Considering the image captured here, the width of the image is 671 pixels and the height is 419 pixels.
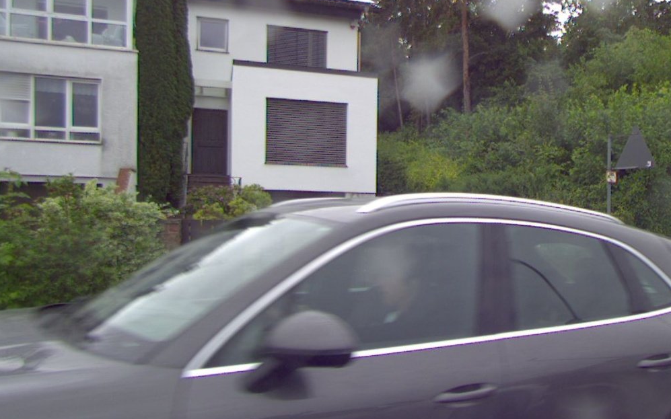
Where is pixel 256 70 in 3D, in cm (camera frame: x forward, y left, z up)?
(1908, 209, 369)

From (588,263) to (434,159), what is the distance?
18.3 metres

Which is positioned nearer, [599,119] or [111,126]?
[599,119]

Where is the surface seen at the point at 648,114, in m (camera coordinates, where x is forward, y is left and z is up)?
(14.13, -7.06, 2.09)

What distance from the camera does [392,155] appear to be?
28175 millimetres

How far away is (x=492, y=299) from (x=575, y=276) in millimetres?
456

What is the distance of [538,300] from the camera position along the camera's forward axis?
290 centimetres

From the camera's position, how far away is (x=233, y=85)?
62.2ft

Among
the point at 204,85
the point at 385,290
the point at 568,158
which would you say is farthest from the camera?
the point at 204,85

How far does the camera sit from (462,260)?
2350 mm

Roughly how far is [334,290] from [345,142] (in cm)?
1598

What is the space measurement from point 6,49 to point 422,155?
39.6 feet

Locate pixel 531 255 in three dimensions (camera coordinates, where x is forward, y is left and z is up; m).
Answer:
(2.77, -0.84, -0.19)

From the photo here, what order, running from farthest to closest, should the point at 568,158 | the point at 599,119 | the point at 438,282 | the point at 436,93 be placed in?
the point at 436,93 → the point at 568,158 → the point at 599,119 → the point at 438,282

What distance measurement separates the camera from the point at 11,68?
1817 centimetres

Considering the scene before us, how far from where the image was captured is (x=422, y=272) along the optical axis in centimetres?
228

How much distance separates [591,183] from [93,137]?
12.6 metres

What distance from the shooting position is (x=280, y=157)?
19.3 metres

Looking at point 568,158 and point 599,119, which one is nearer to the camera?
point 599,119

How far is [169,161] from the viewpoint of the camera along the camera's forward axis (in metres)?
19.2

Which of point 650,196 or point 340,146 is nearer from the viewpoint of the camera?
point 650,196

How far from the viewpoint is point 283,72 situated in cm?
1920

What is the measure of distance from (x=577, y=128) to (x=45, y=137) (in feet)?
43.8
